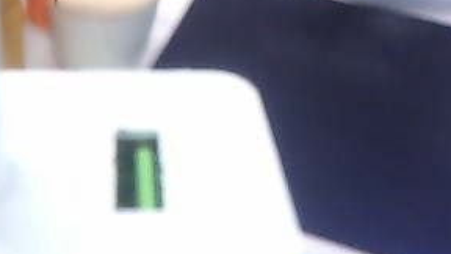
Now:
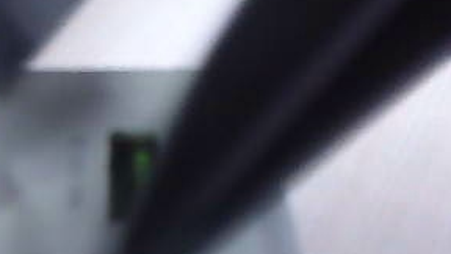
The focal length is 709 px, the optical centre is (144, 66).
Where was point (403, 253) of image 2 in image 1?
out of view
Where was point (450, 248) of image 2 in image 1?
out of view
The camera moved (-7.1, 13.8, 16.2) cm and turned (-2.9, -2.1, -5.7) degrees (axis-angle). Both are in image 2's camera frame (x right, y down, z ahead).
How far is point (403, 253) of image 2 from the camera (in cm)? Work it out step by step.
Match in image 1: out of view, so can't triangulate
Estimated depth ≈ 19.4 cm
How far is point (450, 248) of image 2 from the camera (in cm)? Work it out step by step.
Match in image 1: out of view, so can't triangulate
Estimated depth ≈ 19.7 cm
